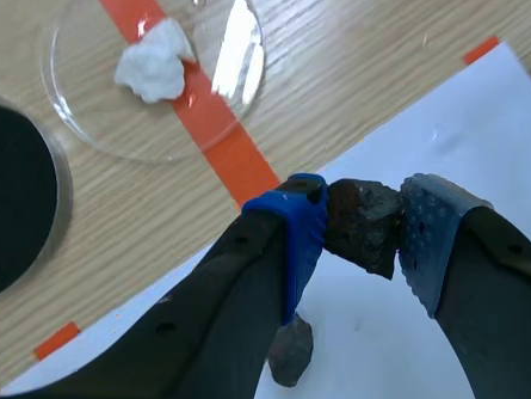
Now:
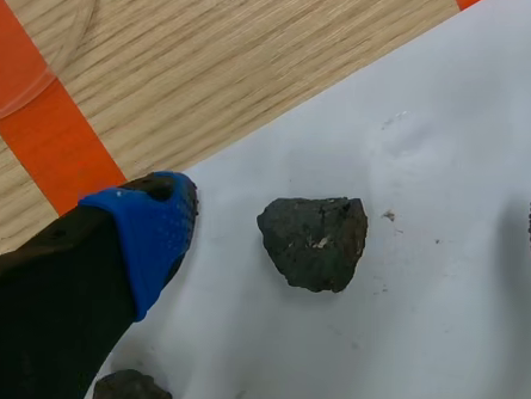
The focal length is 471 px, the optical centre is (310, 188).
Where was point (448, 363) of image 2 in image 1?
hidden
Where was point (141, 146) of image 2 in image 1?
[287, 159]
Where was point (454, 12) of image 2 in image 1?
[463, 68]
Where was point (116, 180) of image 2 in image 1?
[274, 183]
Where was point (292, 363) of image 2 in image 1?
[391, 302]
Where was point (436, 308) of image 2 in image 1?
hidden
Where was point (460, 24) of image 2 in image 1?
[467, 74]
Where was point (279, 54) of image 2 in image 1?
[364, 101]
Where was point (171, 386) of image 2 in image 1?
[309, 322]
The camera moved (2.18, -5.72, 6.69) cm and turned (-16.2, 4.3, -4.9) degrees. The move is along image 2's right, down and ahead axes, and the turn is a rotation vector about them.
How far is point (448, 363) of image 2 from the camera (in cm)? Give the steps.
Same point in image 1: hidden, so can't triangulate
Depth ≈ 13.9 cm
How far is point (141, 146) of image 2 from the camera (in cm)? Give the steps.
Same point in image 1: (287, 159)
Lens distortion: small
Corrected for the turn = (287, 159) rotated by (16.2, -4.3, 4.9) degrees = (257, 15)
Shift in y = 15 − 146 = -131 px
Pixels from centre = 15 − 188 = -173 px
Depth = (focal length × move down − pixels from centre × move ahead) ÷ shift = (471 × (-5.72) − (-173) × 6.69) ÷ (-131) = (-2694.12 − (-1157.37)) ÷ (-131) = -1536.75 ÷ (-131) = 11.7 cm
